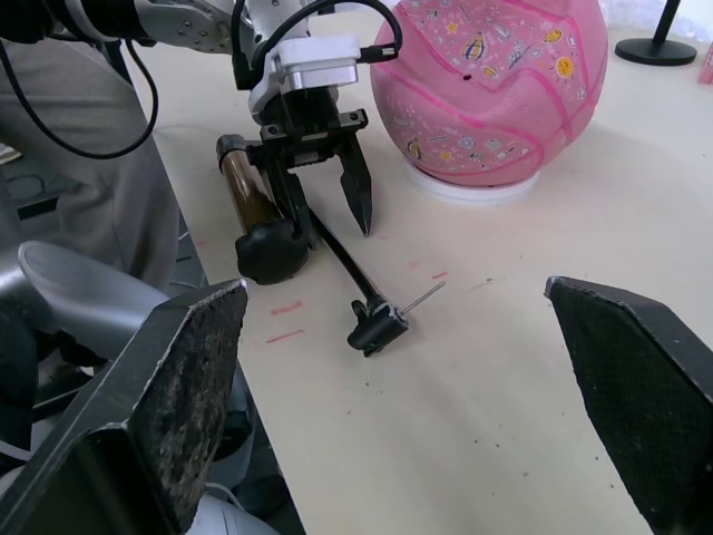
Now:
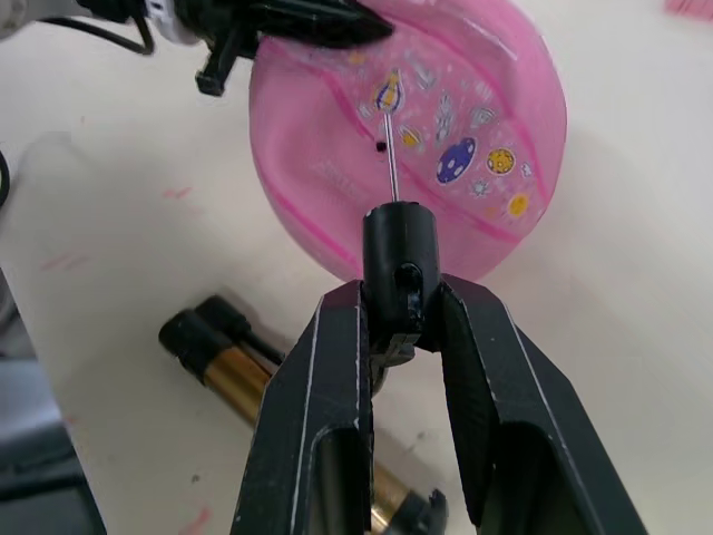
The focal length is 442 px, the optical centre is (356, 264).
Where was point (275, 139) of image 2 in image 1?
[391, 76]
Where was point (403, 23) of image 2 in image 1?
[488, 3]
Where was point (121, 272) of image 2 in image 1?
hidden
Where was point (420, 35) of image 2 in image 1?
[500, 8]
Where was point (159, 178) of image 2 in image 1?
hidden
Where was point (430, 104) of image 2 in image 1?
[505, 47]
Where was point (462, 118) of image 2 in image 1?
[529, 50]
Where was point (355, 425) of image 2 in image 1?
on the gripper
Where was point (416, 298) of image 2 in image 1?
moved
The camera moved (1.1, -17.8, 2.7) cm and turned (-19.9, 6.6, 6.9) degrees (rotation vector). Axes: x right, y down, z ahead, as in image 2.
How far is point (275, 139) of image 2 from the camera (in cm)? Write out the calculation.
Same point in image 1: (391, 76)
Lens distortion: small
Without the rotation = (391, 76) rotated by (19.9, -6.6, -6.9) degrees = (302, -148)
Shift in y = -148 - 139 = -287 px
Pixels from centre = -148 - 264 = -412 px
Depth = (focal length * move down - pixels from centre * move ahead) / shift = (442 * (-17.8) - (-412) * 2.7) / (-287) = (-7867.6 - (-1112.4)) / (-287) = -6755.2 / (-287) = 23.5 cm
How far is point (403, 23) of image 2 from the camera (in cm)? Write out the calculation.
Same point in image 1: (488, 3)
Lens distortion: small
Without the rotation = (488, 3) rotated by (19.9, -6.6, -6.9) degrees = (417, -275)
Shift in y = -275 - 23 = -298 px
Pixels from centre = -275 - 264 = -539 px
Depth = (focal length * move down - pixels from centre * move ahead) / shift = (442 * (-17.8) - (-539) * 2.7) / (-298) = (-7867.6 - (-1455.3)) / (-298) = -6412.3 / (-298) = 21.5 cm
